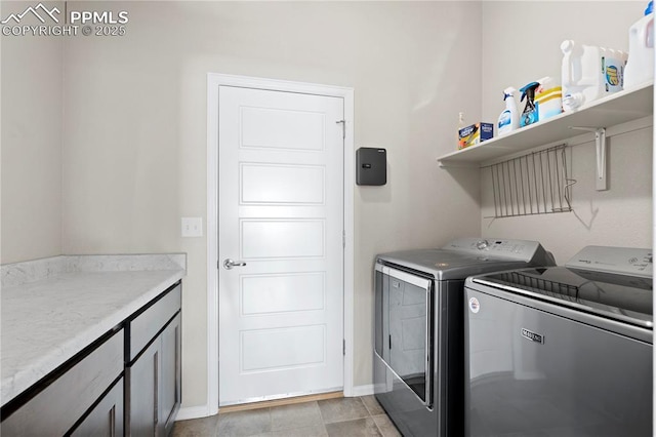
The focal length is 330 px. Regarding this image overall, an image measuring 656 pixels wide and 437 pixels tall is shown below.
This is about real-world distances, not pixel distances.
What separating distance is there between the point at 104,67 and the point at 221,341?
1764 mm

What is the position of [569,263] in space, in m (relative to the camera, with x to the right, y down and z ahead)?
(1.15, 0.21, 1.58)

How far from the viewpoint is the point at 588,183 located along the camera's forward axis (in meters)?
1.71

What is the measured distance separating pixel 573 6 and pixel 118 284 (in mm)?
2669

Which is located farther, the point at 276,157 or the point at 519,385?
the point at 276,157

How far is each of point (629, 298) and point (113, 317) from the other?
1.52 m

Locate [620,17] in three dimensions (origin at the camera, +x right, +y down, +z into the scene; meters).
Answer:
(1.37, -0.93, 1.55)

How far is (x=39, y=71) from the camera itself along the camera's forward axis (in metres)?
1.67

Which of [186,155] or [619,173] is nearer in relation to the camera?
[619,173]

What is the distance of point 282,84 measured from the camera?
7.06 feet

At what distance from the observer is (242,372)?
210 centimetres

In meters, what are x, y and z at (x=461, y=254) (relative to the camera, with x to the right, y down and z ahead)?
(0.81, 0.22, 2.00)

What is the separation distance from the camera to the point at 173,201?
198 centimetres

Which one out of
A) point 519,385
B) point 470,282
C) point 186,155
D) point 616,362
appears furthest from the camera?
point 186,155

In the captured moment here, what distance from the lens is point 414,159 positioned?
2.38m

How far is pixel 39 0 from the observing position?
5.54 ft

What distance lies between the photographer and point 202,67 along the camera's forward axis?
2037 mm

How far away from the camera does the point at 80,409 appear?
826 mm

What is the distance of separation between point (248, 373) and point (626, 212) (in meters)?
2.22

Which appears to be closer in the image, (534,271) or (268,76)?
(534,271)

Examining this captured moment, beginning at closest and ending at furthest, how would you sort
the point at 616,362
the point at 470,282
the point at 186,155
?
the point at 616,362, the point at 470,282, the point at 186,155

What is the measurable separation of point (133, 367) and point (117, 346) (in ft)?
0.58

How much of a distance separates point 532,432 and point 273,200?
1.68 m
